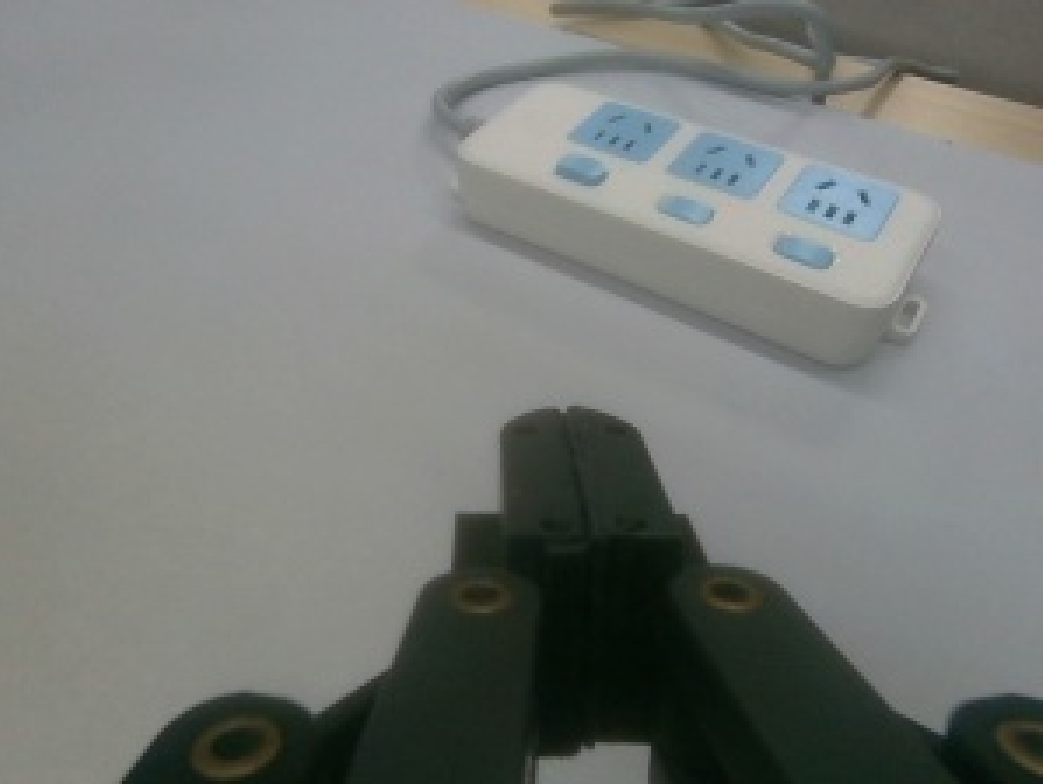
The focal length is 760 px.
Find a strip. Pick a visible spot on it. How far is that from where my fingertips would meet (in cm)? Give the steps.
Where the fingertips would meet: at (555, 464), depth ≈ 11.2 cm
Strip: at (691, 194), depth ≈ 26.7 cm
Ahead = object depth - fingertip depth = 26.7 - 11.2 = 15.5 cm
Right of the fingertips ≈ 6.0 cm
Down from the fingertips ≈ -8.6 cm
Distance = √(ahead² + right² + down²) = √(15.5² + 6.0² + (-8.6)²) = 18.7 cm
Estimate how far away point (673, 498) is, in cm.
22.3
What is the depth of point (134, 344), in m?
0.268
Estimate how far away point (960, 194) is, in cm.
31.6
